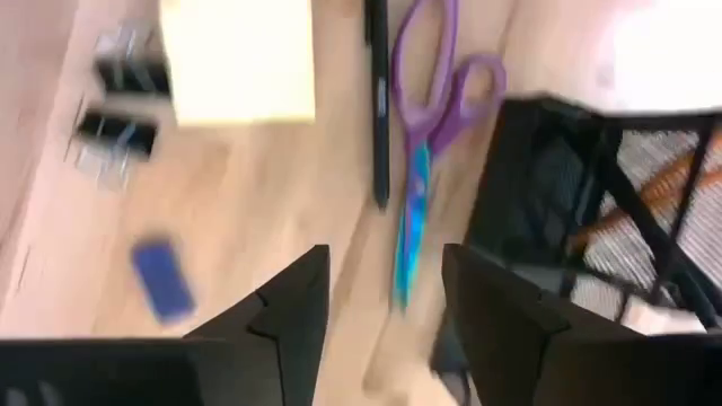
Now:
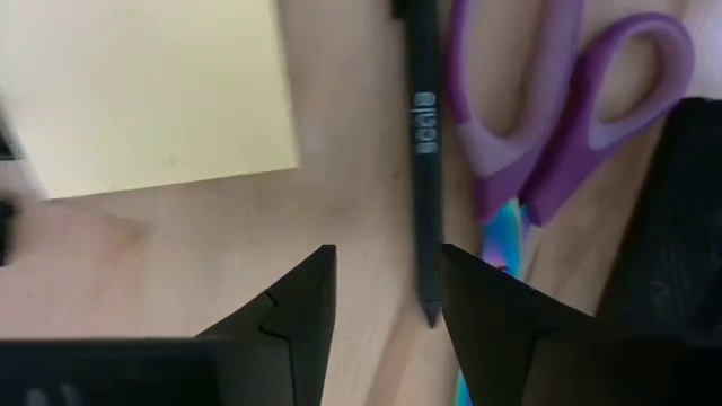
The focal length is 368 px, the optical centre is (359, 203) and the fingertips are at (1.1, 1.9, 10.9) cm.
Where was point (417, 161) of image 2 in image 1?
[377, 118]
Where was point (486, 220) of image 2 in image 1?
[411, 152]
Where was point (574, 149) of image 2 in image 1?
[453, 117]
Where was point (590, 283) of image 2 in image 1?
[466, 197]
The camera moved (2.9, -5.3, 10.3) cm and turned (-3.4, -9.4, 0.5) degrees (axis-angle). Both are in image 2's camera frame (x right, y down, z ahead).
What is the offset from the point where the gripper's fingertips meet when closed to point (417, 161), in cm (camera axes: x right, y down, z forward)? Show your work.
In image 1: (377, 118)
Lens distortion: small
Corrected for the turn = (377, 118) rotated by (3.4, 9.4, -0.5) degrees = (438, 92)
Parallax in y = 92 - 161 = -69 px
Pixels from centre = 92 - 203 = -111 px
Depth = (focal length * move down - pixels from centre * move ahead) / parallax = (368 * (-5.3) - (-111) * 10.3) / (-69) = (-1950.4 - (-1143.3)) / (-69) = -807.1 / (-69) = 11.7 cm
Right of the camera = (x - centre x) * depth / focal length = (417 - 359) * 11.7 / 368 = 1.8 cm
Down from the camera = (y - centre y) * depth / focal length = (161 - 203) * 11.7 / 368 = -1.3 cm
From the fingertips = (right, down, depth) - fingertips = (1.8, -1.3, 11.7) - (1.1, 1.9, 10.9) = (0.7, -3.2, 0.8) cm
Would the fingertips close on that exact spot? no
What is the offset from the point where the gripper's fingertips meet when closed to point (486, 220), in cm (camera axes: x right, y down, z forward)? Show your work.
In image 1: (411, 152)
Lens distortion: small
Corrected for the turn = (411, 152) rotated by (3.4, 9.4, -0.5) degrees = (475, 126)
Parallax in y = 126 - 220 = -94 px
Pixels from centre = 126 - 203 = -77 px
Depth = (focal length * move down - pixels from centre * move ahead) / parallax = (368 * (-5.3) - (-77) * 10.3) / (-94) = (-1950.4 - (-793.1)) / (-94) = -1157.3 / (-94) = 12.3 cm
Right of the camera = (x - centre x) * depth / focal length = (486 - 359) * 12.3 / 368 = 4.2 cm
Down from the camera = (y - centre y) * depth / focal length = (220 - 203) * 12.3 / 368 = 0.6 cm
From the fingertips = (right, down, depth) - fingertips = (4.2, 0.6, 12.3) - (1.1, 1.9, 10.9) = (3.1, -1.3, 1.4) cm
Would the fingertips close on that exact spot? no
